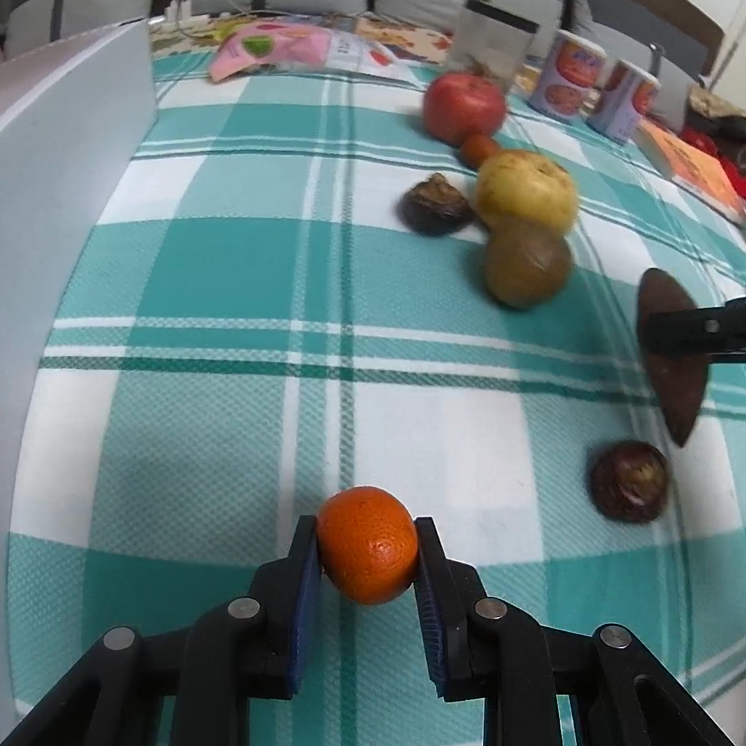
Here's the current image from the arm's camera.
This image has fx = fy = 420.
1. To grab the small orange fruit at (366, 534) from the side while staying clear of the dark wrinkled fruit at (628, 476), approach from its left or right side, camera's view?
left
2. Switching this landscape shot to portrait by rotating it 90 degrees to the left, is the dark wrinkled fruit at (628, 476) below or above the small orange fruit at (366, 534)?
above
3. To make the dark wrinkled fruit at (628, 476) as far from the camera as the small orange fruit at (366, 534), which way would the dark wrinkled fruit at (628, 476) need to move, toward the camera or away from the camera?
toward the camera
